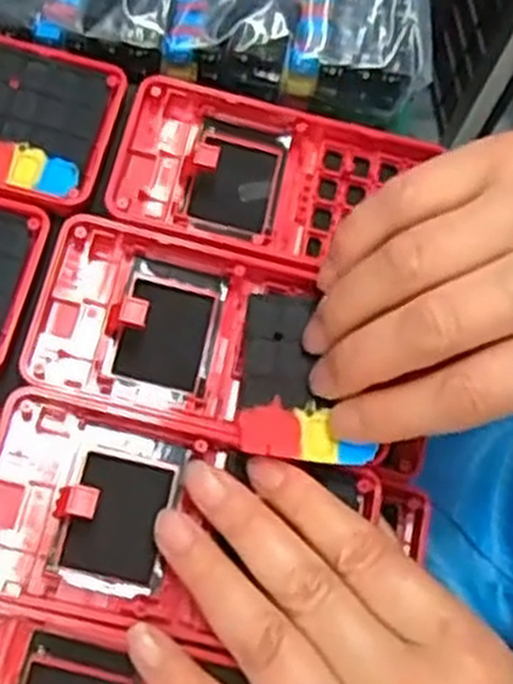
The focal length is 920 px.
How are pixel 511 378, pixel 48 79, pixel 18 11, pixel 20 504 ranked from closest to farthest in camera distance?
1. pixel 511 378
2. pixel 20 504
3. pixel 48 79
4. pixel 18 11

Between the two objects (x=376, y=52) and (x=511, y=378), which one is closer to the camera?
(x=511, y=378)

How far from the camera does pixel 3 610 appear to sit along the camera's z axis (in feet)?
0.915

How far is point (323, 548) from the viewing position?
0.928 ft

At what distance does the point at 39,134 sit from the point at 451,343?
170 millimetres

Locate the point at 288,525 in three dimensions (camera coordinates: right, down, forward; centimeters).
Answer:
(1.0, 5.4, 28.7)

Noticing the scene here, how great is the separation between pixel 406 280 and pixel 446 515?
17.6 cm

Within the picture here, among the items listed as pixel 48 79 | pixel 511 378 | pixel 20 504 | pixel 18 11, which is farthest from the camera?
pixel 18 11

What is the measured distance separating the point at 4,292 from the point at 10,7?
14.6 centimetres

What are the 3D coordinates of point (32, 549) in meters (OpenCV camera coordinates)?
(-0.067, 0.061, 0.287)

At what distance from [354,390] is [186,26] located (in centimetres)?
18.8

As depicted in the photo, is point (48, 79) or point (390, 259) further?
point (48, 79)

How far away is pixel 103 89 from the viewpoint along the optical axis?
1.114 ft

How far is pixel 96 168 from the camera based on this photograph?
330mm

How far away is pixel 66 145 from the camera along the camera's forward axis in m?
0.331

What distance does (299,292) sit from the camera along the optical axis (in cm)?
32.5

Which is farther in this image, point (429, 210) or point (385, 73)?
point (385, 73)

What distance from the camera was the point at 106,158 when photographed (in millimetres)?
334

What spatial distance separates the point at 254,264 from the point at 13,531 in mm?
115

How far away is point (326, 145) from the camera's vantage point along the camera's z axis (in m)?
0.350

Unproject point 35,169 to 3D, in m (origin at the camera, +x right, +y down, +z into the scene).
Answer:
(-0.078, -0.062, 0.323)

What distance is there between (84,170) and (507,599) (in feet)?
0.800

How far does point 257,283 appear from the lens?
1.067 ft
